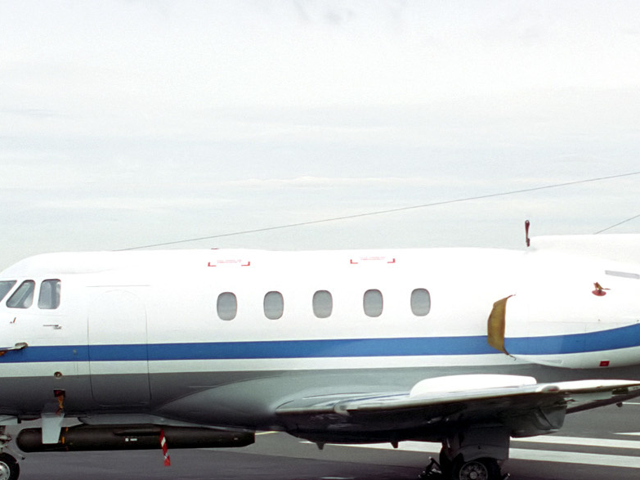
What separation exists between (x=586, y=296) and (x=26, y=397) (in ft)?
24.6

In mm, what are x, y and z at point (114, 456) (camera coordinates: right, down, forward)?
(-3356, 3587, 17542)

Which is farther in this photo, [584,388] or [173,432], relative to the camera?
[173,432]

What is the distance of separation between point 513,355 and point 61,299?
604cm

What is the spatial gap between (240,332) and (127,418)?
2.12 m

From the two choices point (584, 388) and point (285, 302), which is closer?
point (584, 388)

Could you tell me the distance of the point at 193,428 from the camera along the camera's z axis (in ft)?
46.4

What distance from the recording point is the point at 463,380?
518 inches

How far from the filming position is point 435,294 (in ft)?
44.8

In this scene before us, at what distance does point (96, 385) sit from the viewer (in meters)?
14.1

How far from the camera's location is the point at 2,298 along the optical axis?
47.7ft

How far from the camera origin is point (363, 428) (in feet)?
43.0

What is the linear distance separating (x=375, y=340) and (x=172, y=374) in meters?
2.70

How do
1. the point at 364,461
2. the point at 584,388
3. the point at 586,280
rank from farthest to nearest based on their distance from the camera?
the point at 364,461 → the point at 586,280 → the point at 584,388

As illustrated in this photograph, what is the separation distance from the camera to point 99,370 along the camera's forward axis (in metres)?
14.0

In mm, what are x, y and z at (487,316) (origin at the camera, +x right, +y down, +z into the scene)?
(2199, 1000, 13472)

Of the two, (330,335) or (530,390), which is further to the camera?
(330,335)

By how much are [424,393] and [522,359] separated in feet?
5.04

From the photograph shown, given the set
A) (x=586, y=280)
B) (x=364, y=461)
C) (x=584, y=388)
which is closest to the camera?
(x=584, y=388)

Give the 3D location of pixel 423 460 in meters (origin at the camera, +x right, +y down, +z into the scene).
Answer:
(1.65, 3.53, 16.40)

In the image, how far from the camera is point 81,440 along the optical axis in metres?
14.0

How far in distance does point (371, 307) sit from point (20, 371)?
4664 millimetres

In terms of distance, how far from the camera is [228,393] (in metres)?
13.8
